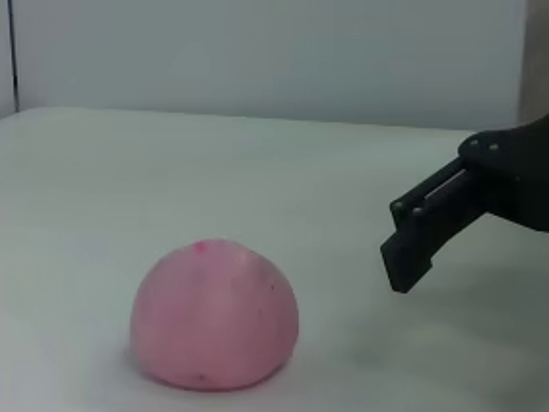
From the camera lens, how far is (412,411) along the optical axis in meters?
0.40

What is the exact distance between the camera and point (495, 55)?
774mm

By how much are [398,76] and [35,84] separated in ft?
0.86

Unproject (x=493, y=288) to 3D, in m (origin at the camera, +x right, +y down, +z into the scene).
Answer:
(0.093, 0.035, 0.509)

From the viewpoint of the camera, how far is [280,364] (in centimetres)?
42.1

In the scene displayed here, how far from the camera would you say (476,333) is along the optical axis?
464 mm

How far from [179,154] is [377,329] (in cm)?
28.3

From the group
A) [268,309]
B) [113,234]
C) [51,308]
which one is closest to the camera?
[268,309]

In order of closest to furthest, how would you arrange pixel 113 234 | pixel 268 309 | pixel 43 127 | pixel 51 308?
pixel 268 309 < pixel 51 308 < pixel 113 234 < pixel 43 127

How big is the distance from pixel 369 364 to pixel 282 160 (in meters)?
0.28

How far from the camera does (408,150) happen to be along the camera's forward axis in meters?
0.73

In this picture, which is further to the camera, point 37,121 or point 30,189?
point 37,121

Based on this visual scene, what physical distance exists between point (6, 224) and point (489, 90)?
344 millimetres

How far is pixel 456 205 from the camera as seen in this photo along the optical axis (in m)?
0.40

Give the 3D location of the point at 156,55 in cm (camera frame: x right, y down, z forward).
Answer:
(-8.3, -10.5, 82.5)

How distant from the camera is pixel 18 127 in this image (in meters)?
0.79

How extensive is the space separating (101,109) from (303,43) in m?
0.15

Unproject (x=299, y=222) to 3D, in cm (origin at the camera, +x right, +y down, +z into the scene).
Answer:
(1.3, 0.8, 59.2)

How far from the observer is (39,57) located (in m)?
0.84

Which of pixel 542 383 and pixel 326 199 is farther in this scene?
pixel 326 199

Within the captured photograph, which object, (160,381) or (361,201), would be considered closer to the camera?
(160,381)

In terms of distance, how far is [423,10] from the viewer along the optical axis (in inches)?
30.54

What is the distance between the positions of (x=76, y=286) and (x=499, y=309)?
17.9 centimetres
